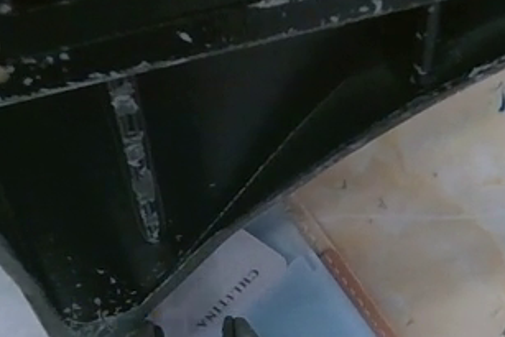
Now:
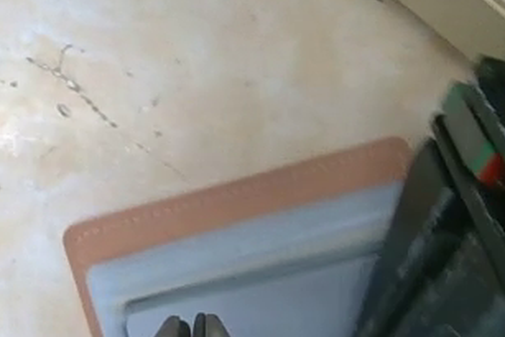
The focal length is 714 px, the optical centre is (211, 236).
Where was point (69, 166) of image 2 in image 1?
out of view
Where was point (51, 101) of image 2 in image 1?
out of view
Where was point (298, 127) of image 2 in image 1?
out of view
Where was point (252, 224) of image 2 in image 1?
out of view
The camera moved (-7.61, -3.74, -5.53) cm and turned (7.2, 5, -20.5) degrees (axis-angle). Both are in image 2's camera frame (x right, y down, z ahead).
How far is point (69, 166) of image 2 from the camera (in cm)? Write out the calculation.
In image 1: out of view, so can't triangulate
Depth by eye ~ 20.8 cm
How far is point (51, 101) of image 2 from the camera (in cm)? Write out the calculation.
In image 1: out of view, so can't triangulate
Depth by eye ~ 20.8 cm
